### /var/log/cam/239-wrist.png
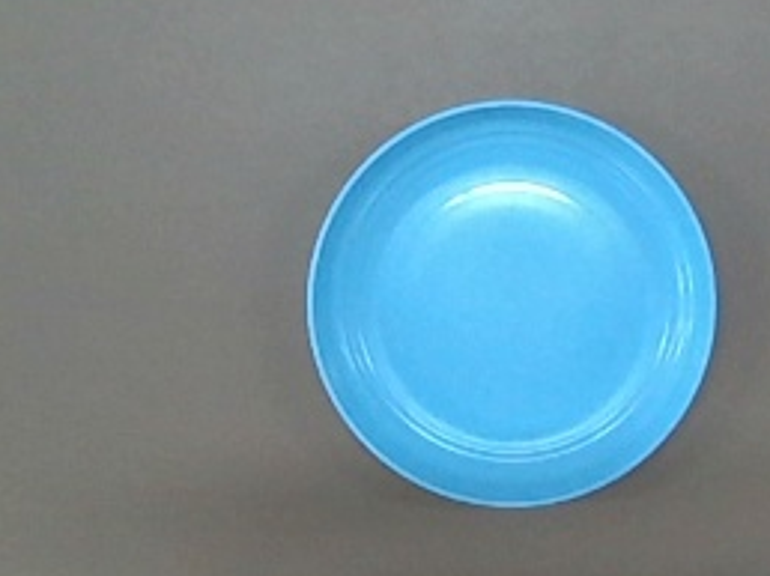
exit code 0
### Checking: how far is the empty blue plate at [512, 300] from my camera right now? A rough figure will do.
The empty blue plate at [512, 300] is at a depth of 0.58 meters.

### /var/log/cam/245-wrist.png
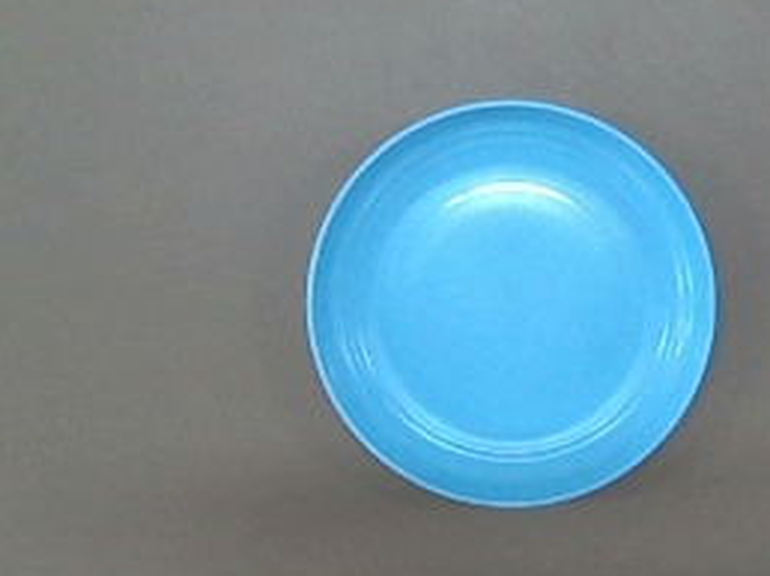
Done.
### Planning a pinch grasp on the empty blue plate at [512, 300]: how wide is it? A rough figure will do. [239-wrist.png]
The true width of the empty blue plate at [512, 300] is 0.20 meters.

